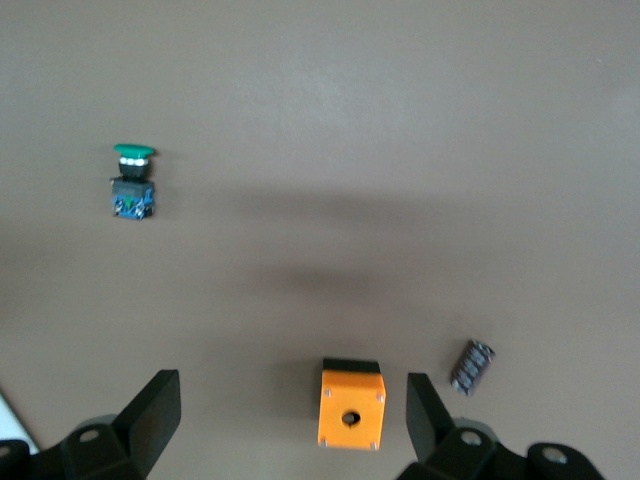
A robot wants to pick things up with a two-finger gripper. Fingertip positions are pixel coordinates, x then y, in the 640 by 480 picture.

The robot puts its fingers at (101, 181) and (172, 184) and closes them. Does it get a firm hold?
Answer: Yes

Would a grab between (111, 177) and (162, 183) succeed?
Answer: Yes

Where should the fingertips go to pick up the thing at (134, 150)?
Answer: [[103, 169], [171, 192]]

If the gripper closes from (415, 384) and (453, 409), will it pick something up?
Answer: No

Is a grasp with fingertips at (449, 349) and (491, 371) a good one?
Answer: Yes

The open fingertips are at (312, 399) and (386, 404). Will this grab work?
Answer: Yes

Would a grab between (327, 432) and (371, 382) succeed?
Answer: No

